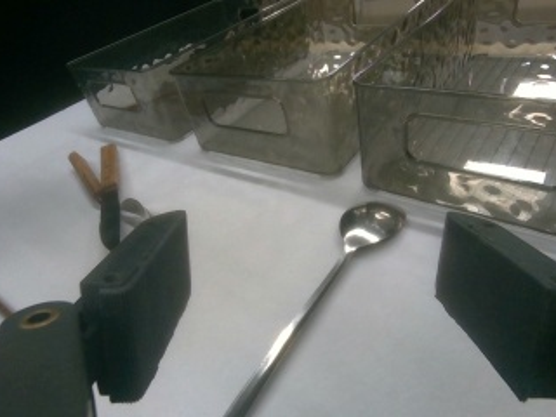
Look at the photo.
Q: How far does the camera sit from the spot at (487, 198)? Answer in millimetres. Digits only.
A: 211
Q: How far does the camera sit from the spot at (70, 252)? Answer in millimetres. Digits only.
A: 277
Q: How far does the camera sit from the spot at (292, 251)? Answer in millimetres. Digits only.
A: 235
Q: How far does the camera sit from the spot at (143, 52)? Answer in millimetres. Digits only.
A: 484
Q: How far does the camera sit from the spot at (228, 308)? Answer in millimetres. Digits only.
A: 210
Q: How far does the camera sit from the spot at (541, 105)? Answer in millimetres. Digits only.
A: 167
